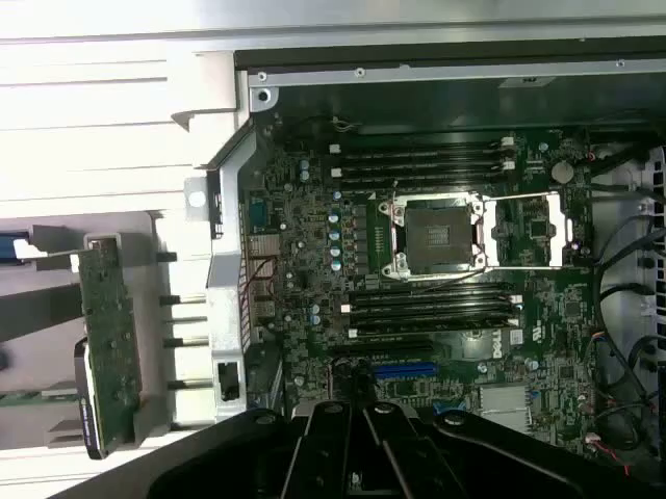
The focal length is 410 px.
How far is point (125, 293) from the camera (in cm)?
34.1
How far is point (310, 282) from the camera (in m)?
0.358
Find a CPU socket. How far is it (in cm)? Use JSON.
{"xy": [442, 239], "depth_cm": 35.9}
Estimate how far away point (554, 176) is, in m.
0.356
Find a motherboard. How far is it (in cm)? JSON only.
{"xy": [419, 272], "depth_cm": 36.0}
